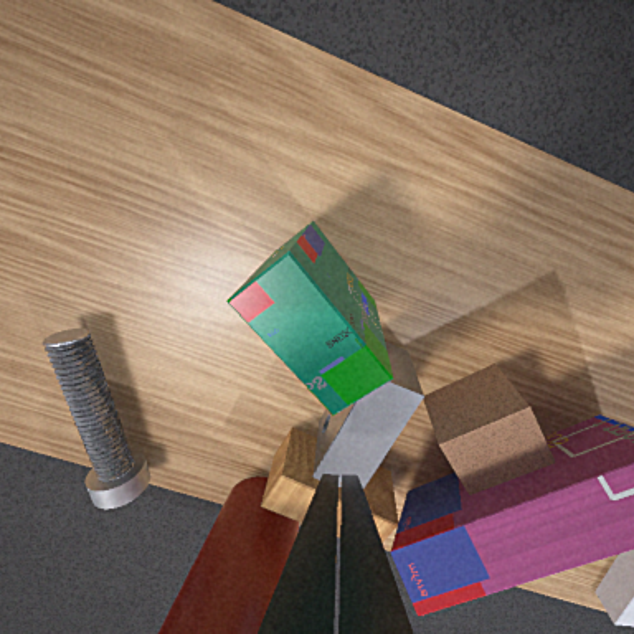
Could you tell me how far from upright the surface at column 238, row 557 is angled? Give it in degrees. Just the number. 6
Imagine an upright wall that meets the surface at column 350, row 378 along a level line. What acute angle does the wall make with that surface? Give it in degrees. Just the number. 90
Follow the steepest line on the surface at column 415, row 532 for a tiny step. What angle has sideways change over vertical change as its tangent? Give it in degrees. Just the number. 32
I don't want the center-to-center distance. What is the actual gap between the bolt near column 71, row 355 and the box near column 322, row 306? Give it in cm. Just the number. 10.4
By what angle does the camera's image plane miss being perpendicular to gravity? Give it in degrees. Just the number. 23
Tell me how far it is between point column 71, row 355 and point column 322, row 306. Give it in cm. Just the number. 14.6
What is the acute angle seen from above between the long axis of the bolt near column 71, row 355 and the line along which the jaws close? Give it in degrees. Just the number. 87
